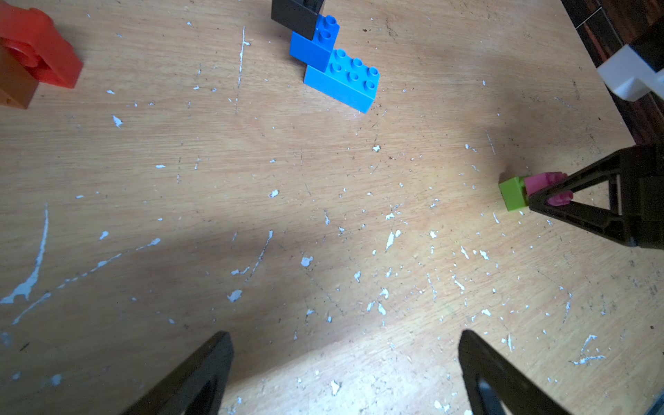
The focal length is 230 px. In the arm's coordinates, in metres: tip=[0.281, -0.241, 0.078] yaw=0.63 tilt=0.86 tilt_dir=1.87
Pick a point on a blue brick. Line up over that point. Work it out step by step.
Blue brick: pixel (347, 81)
Where the gripper would land: (302, 324)
Gap right in the picture ~ 0.025 m
Gap up in the picture ~ 0.181 m
Picture right, in the arm's axes = (cos(yaw), sin(yaw)) = (cos(0.63), sin(0.63)) = (0.808, 0.589)
Picture up, in the arm's axes = (-sin(yaw), cos(yaw)) = (-0.589, 0.808)
Move = gap right * picture right + gap up * picture up = 0.025 * (0.808, 0.589) + 0.181 * (-0.589, 0.808) = (-0.086, 0.161) m
Target = tip + move = (0.281, -0.241) + (-0.086, 0.161) = (0.195, -0.080) m
Length of the move = sqrt((-0.086)**2 + 0.161**2) = 0.183 m
Lined up already (within 0.02 m)? 0.183 >= 0.02, so no
